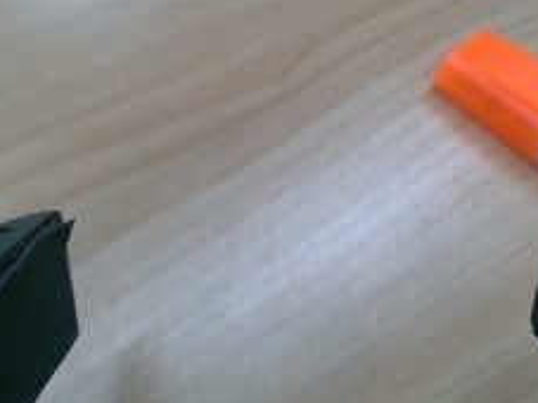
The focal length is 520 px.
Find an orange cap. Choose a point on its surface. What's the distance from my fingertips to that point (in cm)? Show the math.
Where the fingertips would meet: at (318, 251), depth: about 11.2 cm
Orange cap: at (494, 79), depth: about 14.9 cm
Ahead = object depth - fingertip depth = 14.9 - 11.2 = 3.7 cm
Right of the fingertips: about 5.5 cm
Down from the fingertips: about -4.9 cm
Total distance = sqrt(ahead^2 + right^2 + down^2) = sqrt(3.7^2 + 5.5^2 + (-4.9)^2) = 8.2 cm
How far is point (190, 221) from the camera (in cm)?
14.0
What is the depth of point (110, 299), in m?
0.13
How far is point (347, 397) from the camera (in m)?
0.12
